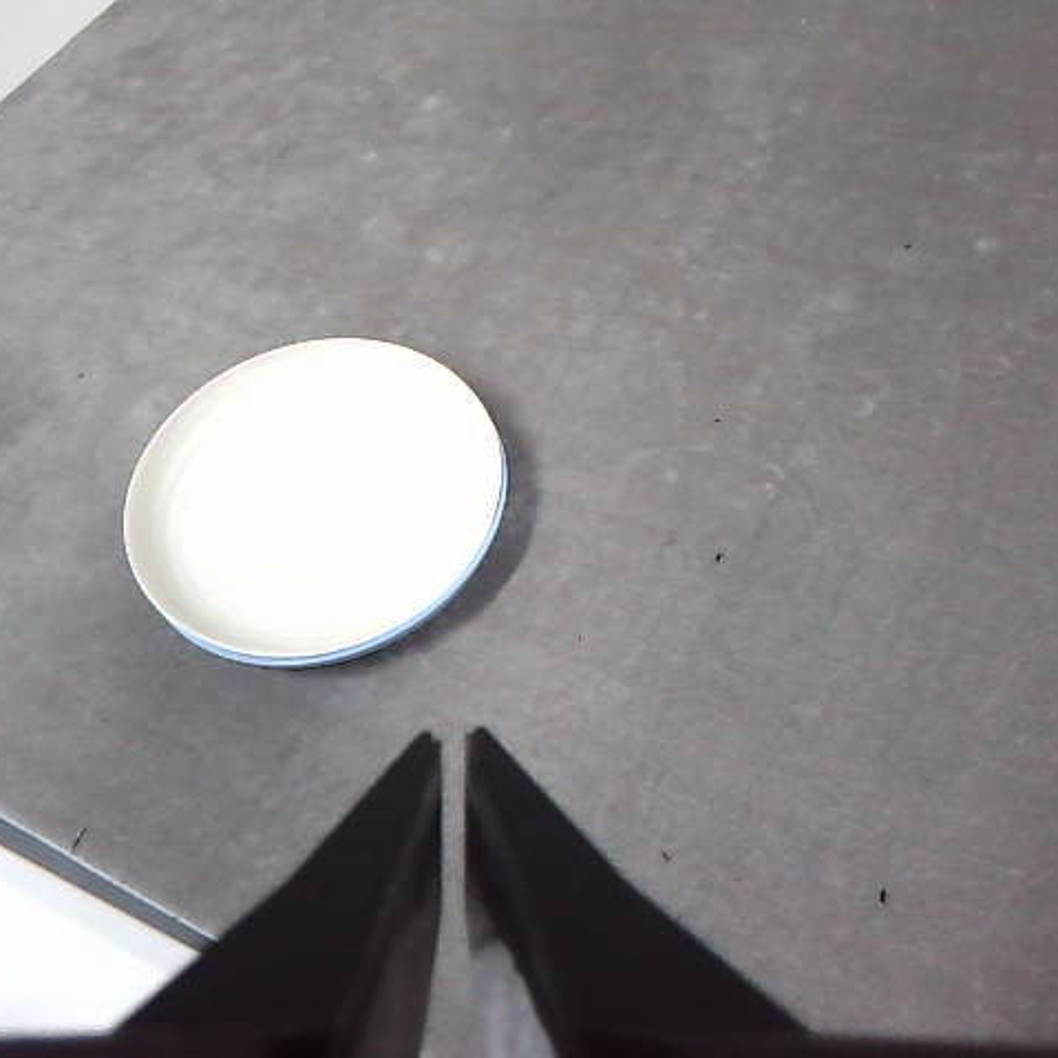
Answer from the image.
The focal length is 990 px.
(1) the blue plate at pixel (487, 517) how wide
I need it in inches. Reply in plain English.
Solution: The blue plate at pixel (487, 517) measures 7.9 in across.
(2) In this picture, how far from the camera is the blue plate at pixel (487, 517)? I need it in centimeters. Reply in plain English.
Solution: Relative to the camera, the blue plate at pixel (487, 517) sits at a depth of 50.2 cm.
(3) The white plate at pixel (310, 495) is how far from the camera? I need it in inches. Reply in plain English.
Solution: The depth of the white plate at pixel (310, 495) is 21.5 in.
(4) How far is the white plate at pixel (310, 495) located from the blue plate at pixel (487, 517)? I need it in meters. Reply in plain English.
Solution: The blue plate at pixel (487, 517) lies at a distance from the white plate at pixel (310, 495) of about 0.106 m.
